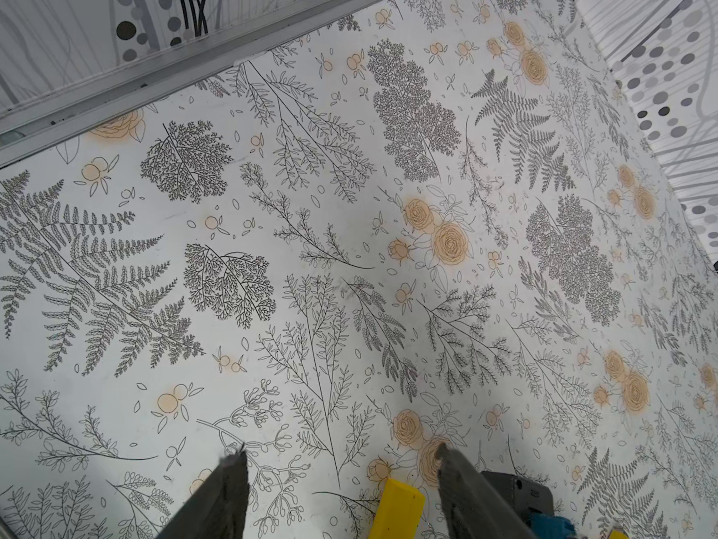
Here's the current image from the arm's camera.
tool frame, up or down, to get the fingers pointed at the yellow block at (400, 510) down
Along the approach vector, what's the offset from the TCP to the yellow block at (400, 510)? approx. 8.1 cm
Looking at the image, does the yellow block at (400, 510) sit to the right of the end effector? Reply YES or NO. YES
